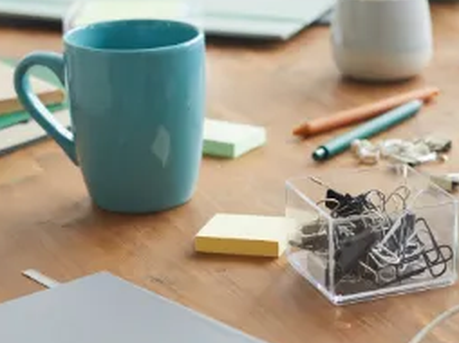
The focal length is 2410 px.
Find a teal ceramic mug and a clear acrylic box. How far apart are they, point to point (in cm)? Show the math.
Teal ceramic mug: at (129, 109), depth: about 135.3 cm
Clear acrylic box: at (371, 231), depth: about 126.8 cm
Gap across the image: about 15.5 cm
Depth gap = 135.3 - 126.8 = 8.5 cm
Total distance = sqrt(gap across the image^2 + depth gap^2) = sqrt(15.5^2 + 8.5^2) = 17.7 cm
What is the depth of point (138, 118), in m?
1.356
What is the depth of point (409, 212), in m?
1.288
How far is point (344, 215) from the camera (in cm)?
127.3
